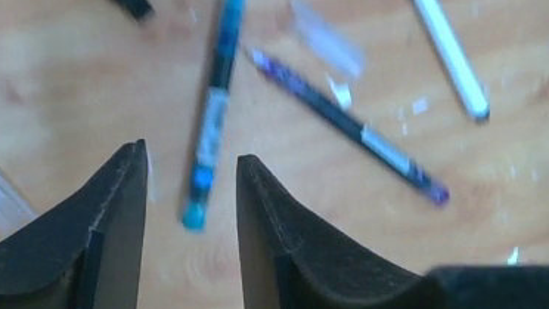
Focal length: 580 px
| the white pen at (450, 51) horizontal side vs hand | Right |
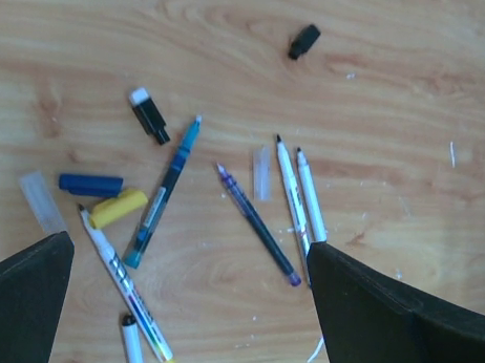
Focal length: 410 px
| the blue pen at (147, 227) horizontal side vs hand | Left |
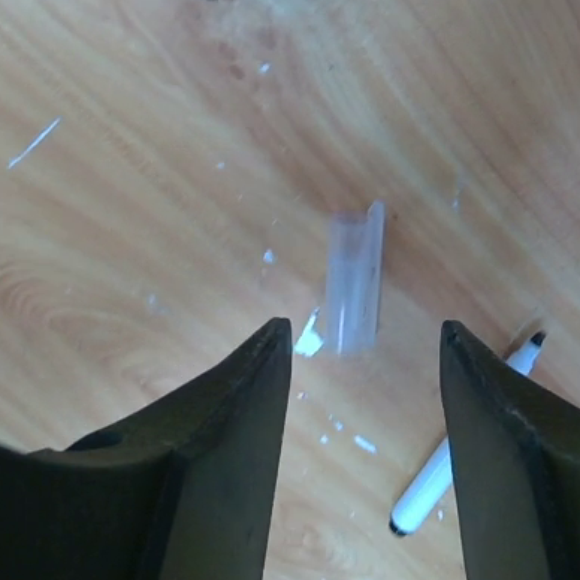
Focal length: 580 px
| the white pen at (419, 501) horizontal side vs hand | Right |
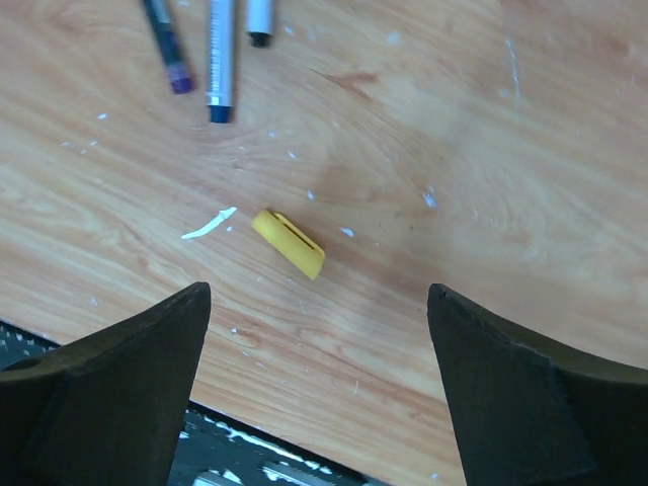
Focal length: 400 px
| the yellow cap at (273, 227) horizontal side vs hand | Left |
